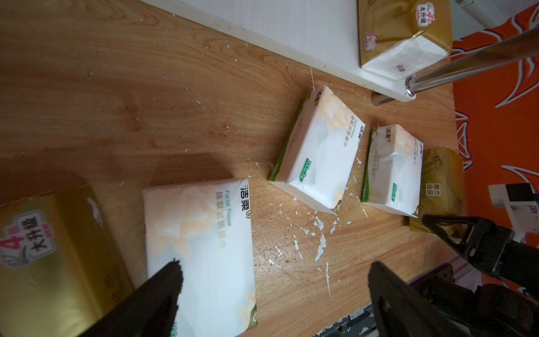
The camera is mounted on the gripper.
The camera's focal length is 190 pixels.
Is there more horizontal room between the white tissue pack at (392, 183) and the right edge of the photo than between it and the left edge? No
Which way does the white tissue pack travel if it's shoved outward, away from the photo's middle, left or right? Right
